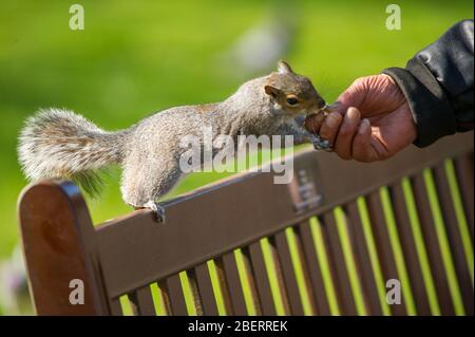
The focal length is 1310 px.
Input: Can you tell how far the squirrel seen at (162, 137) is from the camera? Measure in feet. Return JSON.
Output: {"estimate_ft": 5.2}
